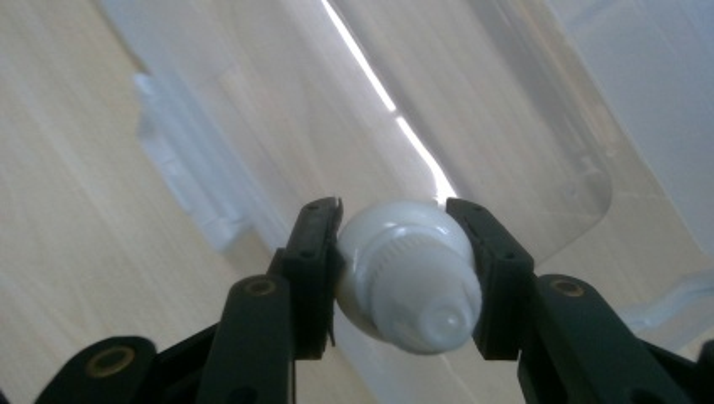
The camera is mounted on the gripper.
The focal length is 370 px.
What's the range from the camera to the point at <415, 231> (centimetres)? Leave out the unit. 8
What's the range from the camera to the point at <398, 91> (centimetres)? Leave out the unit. 23
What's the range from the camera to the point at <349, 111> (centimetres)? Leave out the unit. 23
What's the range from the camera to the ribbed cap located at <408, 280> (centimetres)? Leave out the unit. 7
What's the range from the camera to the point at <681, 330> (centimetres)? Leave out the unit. 24
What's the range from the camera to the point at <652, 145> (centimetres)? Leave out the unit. 24
